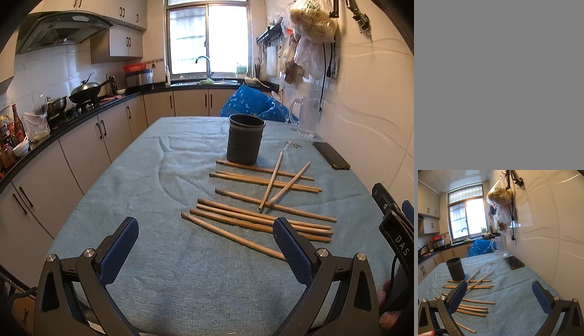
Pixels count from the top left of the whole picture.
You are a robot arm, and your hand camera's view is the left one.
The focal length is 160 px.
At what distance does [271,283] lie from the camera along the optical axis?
145 mm

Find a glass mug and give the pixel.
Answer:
(308,116)

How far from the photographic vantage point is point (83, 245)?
178 mm

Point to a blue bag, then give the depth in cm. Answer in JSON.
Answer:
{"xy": [255, 103], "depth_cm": 86.5}

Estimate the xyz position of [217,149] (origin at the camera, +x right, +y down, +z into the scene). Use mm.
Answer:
(29, -64, 426)

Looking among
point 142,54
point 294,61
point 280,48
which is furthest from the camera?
point 142,54

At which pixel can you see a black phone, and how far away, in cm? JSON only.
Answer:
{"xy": [331, 154], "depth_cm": 39.3}

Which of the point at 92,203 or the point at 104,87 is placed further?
the point at 104,87

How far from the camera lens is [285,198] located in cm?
26.8

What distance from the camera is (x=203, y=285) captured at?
0.15 meters

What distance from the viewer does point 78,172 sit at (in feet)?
2.58

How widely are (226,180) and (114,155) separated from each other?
1.19m

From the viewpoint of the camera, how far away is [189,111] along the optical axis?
157.5 cm

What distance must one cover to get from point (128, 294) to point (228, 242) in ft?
0.50

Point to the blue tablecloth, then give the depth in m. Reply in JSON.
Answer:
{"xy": [181, 258], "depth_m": 0.182}

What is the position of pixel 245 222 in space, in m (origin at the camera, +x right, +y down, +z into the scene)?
(0.059, 0.076, 0.231)

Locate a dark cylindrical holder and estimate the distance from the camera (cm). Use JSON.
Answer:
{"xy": [245, 139], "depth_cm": 31.7}

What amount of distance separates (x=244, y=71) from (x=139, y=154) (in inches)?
76.54

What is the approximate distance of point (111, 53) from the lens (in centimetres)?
107.1

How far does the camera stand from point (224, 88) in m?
1.40

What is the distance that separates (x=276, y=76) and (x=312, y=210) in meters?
1.59

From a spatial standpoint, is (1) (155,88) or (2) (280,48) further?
(1) (155,88)
